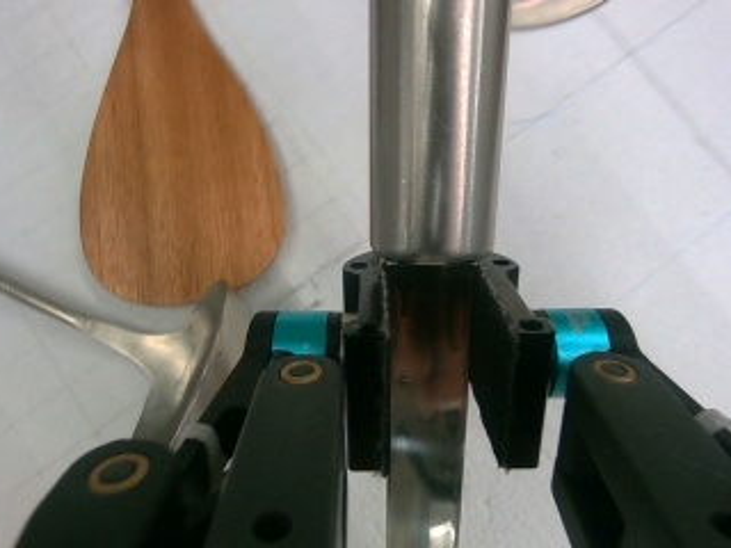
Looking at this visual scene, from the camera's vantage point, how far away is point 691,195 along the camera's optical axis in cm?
17.8

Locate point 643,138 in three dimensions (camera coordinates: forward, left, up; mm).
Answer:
(181, -103, 51)

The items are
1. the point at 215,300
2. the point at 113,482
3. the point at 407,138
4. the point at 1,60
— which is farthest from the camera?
the point at 1,60

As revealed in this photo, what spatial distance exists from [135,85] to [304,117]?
64 mm

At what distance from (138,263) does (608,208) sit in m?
0.171

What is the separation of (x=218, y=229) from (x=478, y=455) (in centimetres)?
12.1

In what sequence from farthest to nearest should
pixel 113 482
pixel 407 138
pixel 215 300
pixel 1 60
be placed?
pixel 1 60 > pixel 215 300 > pixel 407 138 > pixel 113 482

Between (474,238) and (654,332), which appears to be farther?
(654,332)

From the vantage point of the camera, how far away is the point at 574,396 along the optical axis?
7.0cm

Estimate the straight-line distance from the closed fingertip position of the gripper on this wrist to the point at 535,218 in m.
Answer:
0.088

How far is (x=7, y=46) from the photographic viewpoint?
0.197 metres

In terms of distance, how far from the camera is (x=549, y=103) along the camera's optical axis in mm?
185

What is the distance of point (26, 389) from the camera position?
0.177 meters

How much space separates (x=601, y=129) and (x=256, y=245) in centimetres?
13.5

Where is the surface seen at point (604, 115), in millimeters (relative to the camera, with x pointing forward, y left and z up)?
(183, -90, 60)

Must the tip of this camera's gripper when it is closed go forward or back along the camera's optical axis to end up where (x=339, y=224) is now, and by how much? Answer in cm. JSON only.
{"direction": "forward", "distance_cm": 7.0}

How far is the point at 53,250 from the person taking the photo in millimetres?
184

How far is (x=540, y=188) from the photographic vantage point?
7.10 inches

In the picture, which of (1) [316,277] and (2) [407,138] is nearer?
(2) [407,138]

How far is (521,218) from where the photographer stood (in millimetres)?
179

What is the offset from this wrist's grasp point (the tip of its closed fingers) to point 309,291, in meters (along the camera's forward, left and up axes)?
(0.067, 0.031, 0.000)

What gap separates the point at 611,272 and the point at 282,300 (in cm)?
11.8

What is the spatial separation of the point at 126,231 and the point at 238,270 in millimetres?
43

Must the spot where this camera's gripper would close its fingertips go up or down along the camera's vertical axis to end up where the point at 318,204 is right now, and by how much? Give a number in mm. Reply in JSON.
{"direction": "up", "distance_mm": 32}

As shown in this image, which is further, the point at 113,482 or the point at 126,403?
the point at 126,403

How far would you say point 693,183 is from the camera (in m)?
0.178

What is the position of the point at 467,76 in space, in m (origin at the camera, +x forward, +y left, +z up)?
(0.078, -0.016, 0.031)
